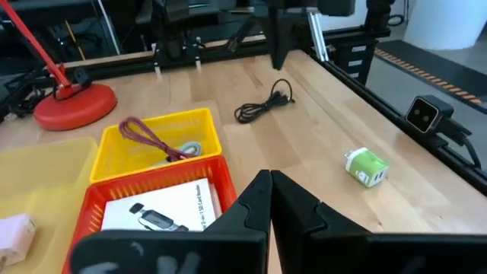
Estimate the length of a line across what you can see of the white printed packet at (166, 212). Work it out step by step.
Real span ≈ 11.5 cm
Edges: (101, 228), (212, 202)
Span in pixels = sqrt((212 - 101)^2 + (228 - 202)^2) = 114 px
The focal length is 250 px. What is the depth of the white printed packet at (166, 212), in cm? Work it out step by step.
Distance from the camera = focal length * real span / span in pixels = 250 * 11.5 / 114 = 25.2 cm
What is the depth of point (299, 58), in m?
0.67
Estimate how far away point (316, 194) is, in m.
0.31
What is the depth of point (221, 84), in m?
0.57
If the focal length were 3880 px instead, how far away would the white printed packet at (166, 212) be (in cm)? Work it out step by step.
Distance from the camera = focal length * real span / span in pixels = 3880 * 11.5 / 114 = 391.4 cm
